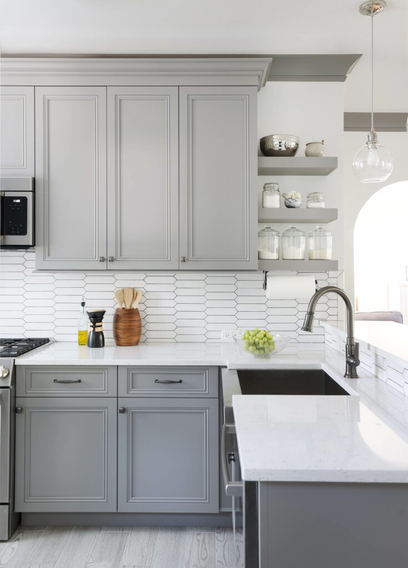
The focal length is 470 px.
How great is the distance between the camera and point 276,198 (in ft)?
9.31

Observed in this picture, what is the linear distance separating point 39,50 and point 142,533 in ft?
9.17

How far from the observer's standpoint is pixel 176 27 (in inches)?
101

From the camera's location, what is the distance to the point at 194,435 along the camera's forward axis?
96.4 inches

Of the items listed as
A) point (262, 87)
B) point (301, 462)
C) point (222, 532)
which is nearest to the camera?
point (301, 462)

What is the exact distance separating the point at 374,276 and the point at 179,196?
5753mm

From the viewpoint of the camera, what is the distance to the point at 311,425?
1.38 metres

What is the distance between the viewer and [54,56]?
2840mm

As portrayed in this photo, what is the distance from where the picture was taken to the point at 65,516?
250 centimetres

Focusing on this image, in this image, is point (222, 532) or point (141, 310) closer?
point (222, 532)

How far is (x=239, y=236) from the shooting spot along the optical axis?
2.71 metres

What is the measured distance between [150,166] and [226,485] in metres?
1.95

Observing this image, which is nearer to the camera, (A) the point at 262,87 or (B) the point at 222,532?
(B) the point at 222,532

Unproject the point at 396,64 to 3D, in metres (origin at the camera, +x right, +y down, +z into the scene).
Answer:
(1.20, -1.38, 2.95)

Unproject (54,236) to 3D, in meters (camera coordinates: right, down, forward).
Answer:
(-0.86, -0.28, 2.72)

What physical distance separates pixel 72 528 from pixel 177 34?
2754mm

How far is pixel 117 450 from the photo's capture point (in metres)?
2.45

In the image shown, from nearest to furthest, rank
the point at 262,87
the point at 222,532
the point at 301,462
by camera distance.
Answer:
the point at 301,462, the point at 222,532, the point at 262,87

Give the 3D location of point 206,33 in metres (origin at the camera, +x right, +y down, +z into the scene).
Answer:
(0.01, -1.39, 2.61)

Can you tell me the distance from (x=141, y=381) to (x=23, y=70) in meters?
1.88

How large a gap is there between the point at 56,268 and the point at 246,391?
129cm

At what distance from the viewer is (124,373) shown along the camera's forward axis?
96.8 inches

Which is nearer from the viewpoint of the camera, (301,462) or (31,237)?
(301,462)
